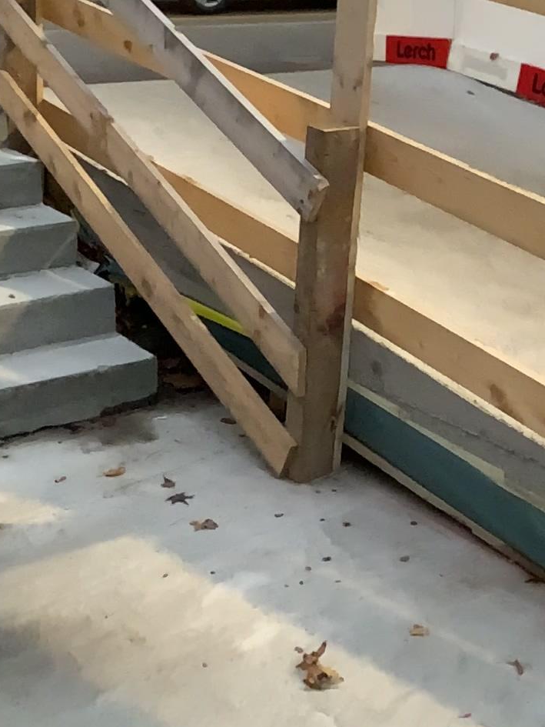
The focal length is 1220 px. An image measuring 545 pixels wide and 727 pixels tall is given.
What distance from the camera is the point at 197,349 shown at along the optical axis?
371 centimetres

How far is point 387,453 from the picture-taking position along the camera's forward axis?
334cm

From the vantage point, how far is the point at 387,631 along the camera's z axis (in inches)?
108

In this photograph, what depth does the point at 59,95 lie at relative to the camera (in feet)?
13.7

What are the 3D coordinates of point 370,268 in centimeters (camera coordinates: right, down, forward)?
(31, -30, 383)

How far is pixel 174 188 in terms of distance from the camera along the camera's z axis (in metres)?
3.77

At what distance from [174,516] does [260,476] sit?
32cm

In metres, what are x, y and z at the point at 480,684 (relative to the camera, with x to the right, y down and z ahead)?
(0.42, 0.64, 2.57)

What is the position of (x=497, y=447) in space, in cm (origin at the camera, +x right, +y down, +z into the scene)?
(54, 20, 300)

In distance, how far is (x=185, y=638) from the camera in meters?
2.73

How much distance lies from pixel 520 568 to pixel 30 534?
1.22 m

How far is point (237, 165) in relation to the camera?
4415 mm

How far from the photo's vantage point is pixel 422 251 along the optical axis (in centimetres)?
395

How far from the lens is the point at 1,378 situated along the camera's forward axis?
374 centimetres
